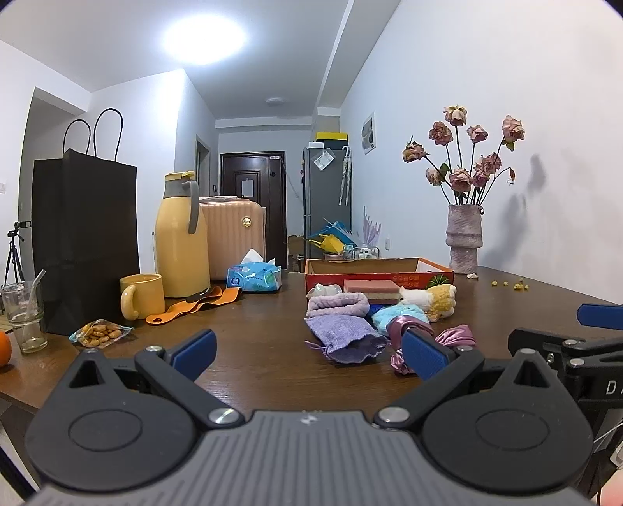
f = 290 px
From this vantage point, how far off is the surface at column 243, row 63? Use m. Number only.
2.69

The surface at column 270, row 91: less than 9m from camera?
Yes.

i need the depth for the surface at column 407, row 378
Use m. Number only.
0.31

